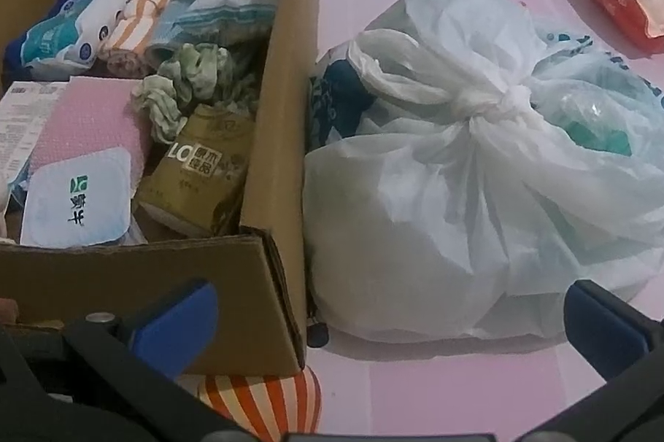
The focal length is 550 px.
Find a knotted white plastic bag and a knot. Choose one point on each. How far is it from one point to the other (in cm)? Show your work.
Knotted white plastic bag: pixel (491, 179), depth ≈ 22.2 cm
Knot: pixel (497, 102), depth ≈ 22.7 cm
Difference across the image ≈ 3.3 cm
Depth difference = 22.7 − 22.2 = 0.5 cm
Total distance = √(difference across the image² + depth difference²) = √(3.3² + 0.5²) = 3.3 cm
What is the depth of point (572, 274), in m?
0.22
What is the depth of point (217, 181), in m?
0.27
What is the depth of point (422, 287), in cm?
21.9
